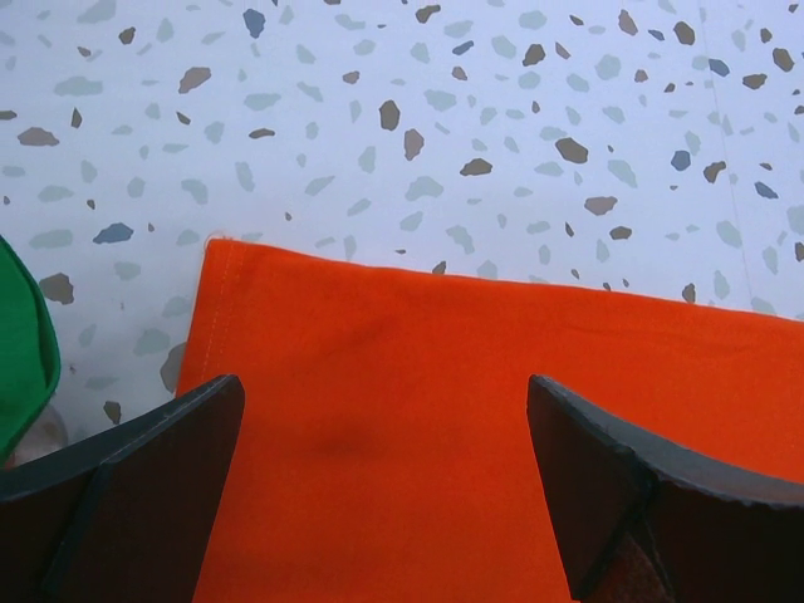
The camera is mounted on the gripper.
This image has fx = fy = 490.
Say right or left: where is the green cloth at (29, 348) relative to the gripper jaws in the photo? left
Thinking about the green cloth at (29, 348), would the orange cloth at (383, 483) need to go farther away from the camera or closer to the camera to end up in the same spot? closer
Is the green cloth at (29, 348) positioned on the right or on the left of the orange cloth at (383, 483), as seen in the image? left
